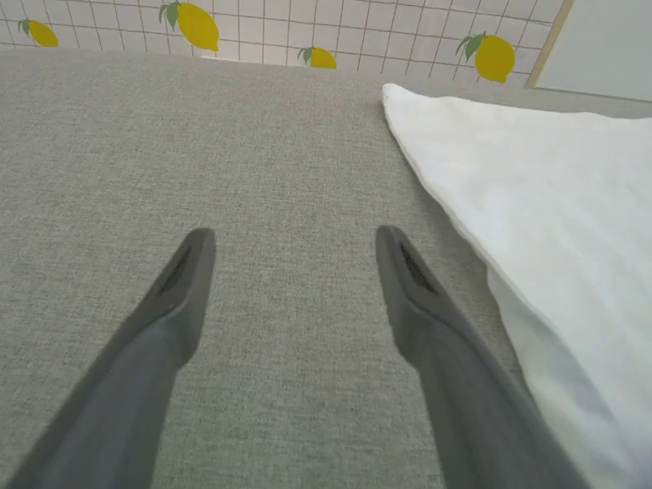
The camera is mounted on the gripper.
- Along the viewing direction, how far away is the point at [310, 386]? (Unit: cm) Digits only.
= 15.3
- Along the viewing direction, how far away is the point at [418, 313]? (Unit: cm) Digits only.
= 8.7
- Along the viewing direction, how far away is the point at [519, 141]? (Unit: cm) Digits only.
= 27.9
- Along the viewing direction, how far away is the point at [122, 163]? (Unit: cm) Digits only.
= 22.4
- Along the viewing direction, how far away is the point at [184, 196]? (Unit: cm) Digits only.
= 21.0
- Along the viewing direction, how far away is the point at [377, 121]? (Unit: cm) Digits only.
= 28.4
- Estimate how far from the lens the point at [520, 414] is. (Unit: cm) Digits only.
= 6.7
